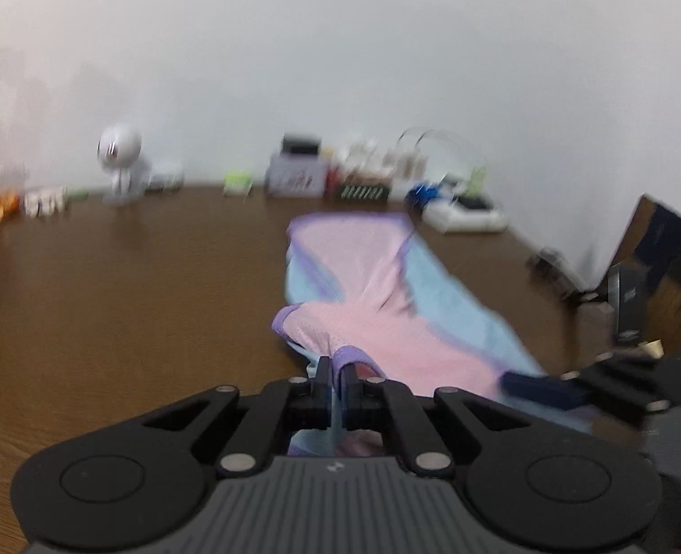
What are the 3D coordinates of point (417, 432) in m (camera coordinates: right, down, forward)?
(0.018, 0.036, 0.070)

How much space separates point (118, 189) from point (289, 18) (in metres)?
0.466

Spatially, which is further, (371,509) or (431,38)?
(431,38)

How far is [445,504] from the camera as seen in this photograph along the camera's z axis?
0.046 meters

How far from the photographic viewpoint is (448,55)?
0.585m

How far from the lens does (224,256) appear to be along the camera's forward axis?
439 mm

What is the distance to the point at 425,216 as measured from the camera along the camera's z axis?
58.6 cm

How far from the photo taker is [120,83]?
0.456 meters

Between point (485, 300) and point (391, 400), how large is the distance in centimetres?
34.2

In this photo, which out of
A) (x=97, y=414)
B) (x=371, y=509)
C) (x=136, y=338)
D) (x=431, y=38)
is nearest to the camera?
(x=371, y=509)

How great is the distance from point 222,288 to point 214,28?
494mm

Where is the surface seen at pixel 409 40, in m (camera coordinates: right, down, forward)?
(0.144, -0.487, 0.556)

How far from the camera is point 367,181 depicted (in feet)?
2.039

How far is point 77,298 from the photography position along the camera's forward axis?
12.53 inches

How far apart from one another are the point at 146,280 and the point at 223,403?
0.358 m

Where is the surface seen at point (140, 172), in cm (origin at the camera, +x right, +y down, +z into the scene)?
(-39.7, -20.9, 55.9)

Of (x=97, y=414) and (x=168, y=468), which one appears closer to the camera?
(x=168, y=468)

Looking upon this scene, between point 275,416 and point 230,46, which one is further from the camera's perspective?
point 230,46

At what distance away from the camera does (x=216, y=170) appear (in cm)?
60.4

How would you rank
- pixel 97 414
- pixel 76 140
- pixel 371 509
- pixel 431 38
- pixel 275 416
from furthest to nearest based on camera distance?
pixel 431 38 > pixel 76 140 > pixel 97 414 > pixel 275 416 > pixel 371 509

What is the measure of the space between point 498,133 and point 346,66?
402 millimetres

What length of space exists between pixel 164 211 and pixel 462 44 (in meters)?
0.709

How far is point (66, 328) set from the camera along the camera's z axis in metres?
0.269
